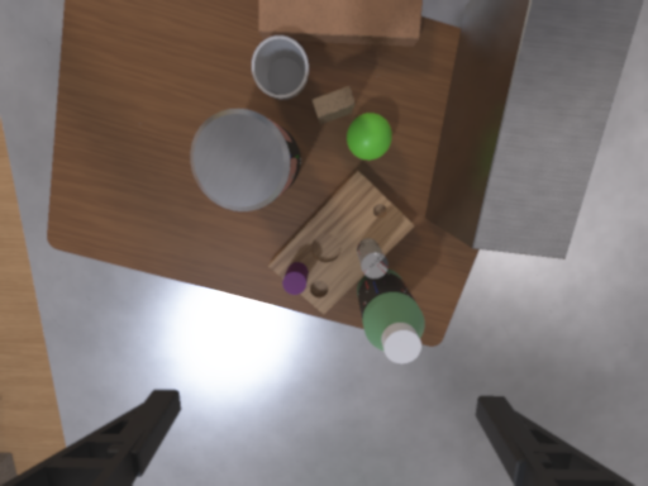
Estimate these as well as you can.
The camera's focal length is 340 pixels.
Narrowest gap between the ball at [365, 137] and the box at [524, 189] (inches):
2.1
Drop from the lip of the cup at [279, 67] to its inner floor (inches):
1.5
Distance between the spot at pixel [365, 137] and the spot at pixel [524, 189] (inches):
5.4
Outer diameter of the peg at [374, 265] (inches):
0.9
